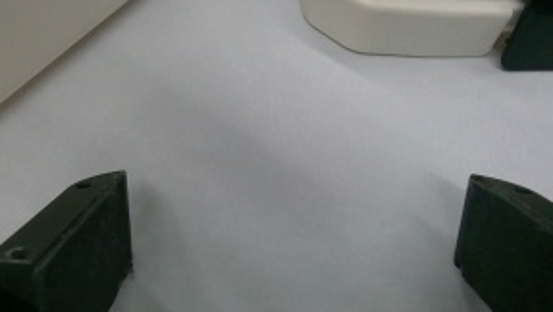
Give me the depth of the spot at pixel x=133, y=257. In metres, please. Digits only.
0.097

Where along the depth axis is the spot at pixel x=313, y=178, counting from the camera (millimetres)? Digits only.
113

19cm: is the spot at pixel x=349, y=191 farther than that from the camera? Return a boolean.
False

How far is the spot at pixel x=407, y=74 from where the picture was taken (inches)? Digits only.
5.2

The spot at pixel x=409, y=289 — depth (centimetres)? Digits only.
10.1

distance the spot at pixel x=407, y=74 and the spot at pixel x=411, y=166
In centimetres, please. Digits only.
3.2

